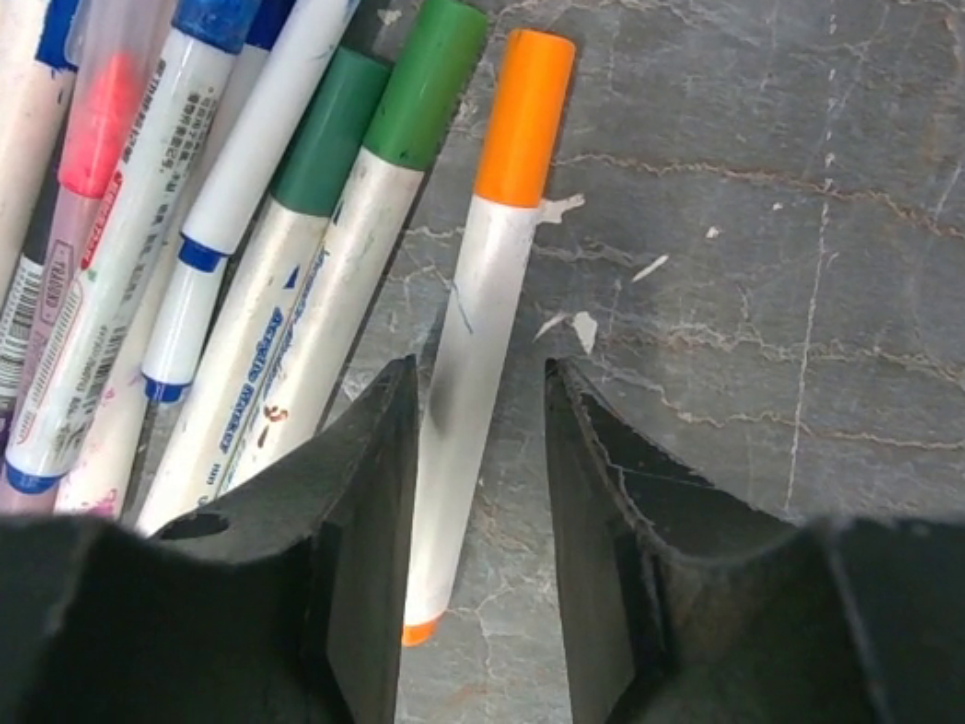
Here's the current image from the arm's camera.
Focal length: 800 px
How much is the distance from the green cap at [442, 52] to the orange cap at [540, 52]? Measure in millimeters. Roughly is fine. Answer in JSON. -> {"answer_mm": 17}
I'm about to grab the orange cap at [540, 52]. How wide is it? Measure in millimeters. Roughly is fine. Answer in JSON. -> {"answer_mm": 12}
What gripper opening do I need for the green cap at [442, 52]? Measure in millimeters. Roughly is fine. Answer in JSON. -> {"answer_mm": 12}
